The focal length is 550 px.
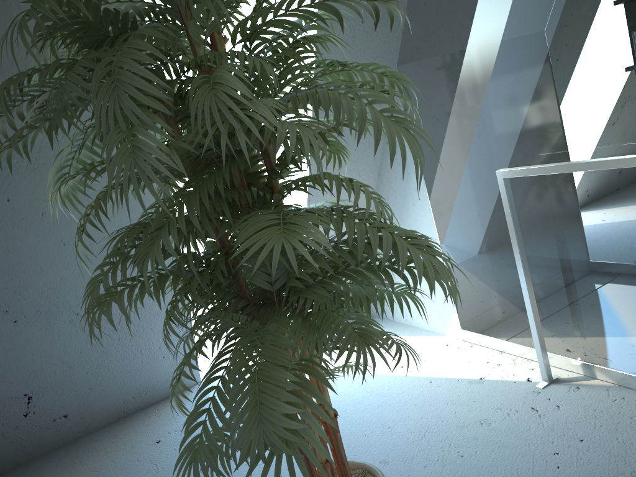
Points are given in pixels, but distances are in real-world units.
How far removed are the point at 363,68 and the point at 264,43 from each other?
0.28m

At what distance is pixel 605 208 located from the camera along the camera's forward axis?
183cm

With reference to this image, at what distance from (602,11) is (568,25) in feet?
0.38

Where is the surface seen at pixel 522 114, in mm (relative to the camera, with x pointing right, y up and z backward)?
(738, 448, -1993)

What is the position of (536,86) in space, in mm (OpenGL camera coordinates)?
(755, 524, -1900)

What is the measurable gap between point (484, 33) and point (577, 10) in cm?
38

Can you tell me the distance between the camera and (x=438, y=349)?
272 centimetres

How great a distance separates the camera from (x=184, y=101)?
1.34 metres

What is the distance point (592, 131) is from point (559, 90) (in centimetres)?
18

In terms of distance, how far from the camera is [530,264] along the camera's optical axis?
2.19 metres

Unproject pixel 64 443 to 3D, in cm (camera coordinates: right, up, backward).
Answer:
(-131, -106, -285)

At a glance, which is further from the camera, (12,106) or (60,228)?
(60,228)

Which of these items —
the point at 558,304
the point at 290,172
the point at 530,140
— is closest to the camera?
the point at 290,172

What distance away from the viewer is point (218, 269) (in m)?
1.20

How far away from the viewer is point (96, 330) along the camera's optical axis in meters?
2.49

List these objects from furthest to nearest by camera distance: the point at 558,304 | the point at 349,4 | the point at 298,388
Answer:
1. the point at 558,304
2. the point at 349,4
3. the point at 298,388

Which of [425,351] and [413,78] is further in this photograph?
[425,351]

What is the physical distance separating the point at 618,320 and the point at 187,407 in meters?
2.07

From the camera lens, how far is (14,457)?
8.89 ft

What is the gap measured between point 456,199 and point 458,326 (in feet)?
2.24

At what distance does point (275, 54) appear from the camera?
1.27m

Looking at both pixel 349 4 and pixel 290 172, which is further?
pixel 290 172

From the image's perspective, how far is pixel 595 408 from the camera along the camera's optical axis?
1.91 m
